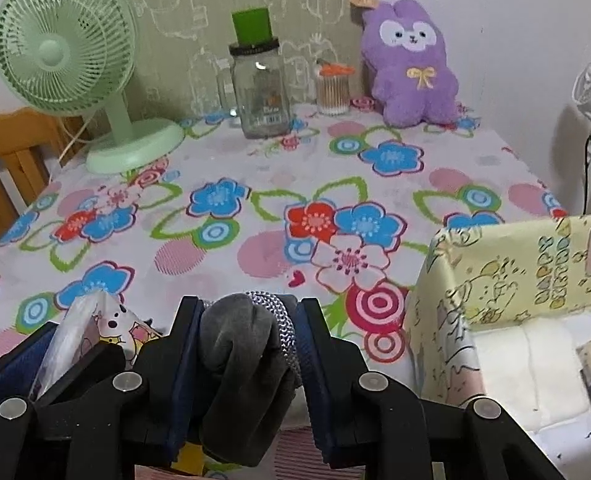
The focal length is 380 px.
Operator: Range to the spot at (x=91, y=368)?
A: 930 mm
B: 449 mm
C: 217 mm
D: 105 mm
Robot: D
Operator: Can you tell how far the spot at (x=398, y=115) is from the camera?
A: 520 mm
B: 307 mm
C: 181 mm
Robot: A
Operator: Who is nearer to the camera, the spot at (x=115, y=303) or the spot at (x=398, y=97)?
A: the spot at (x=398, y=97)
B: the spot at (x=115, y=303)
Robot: B
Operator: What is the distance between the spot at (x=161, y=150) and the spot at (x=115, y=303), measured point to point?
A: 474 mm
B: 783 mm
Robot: A
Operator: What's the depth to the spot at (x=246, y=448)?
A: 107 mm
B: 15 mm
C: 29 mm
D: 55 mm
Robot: A
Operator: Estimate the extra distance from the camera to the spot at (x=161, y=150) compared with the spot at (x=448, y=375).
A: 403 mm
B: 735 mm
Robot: A
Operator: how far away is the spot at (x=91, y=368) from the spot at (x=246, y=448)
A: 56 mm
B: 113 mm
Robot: A
